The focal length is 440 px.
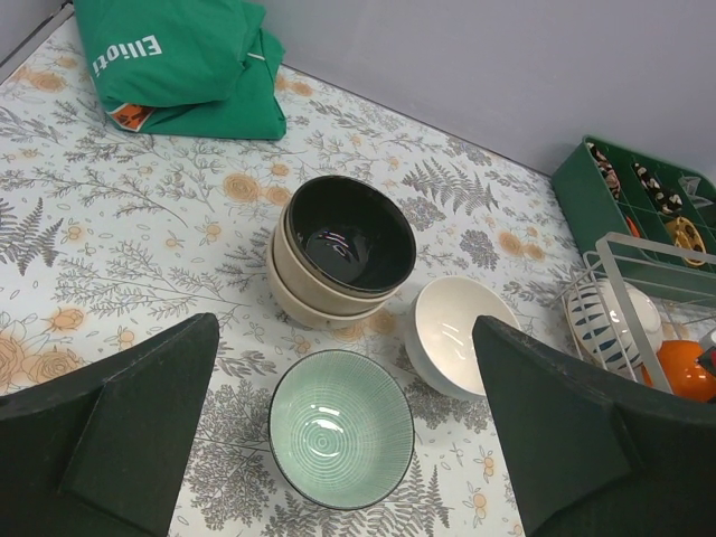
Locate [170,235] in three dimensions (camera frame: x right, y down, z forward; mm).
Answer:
(-166, -34, 406)

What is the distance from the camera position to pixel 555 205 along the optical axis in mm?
683

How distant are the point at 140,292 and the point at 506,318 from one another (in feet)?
1.100

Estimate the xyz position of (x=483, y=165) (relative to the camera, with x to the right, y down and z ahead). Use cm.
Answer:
(20.4, -16.3, 66.4)

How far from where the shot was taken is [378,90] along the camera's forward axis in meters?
0.646

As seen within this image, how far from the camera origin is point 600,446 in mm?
76

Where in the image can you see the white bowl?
[458,335]

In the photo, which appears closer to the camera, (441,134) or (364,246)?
(364,246)

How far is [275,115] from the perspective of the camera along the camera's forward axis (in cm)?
50.5

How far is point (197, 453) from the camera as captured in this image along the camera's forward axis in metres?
0.321

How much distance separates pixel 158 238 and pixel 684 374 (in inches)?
22.38

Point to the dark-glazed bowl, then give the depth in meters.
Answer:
(344, 236), 0.394 meters

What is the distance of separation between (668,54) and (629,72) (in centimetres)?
4.5

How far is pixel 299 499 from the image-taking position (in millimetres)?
331

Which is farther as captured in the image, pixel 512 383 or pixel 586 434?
pixel 512 383

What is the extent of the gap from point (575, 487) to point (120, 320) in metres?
0.349

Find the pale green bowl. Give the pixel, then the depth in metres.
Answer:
(342, 442), 0.360 metres

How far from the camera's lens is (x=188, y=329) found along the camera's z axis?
0.126 meters

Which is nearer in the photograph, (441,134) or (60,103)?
(60,103)

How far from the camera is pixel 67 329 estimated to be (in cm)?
33.1
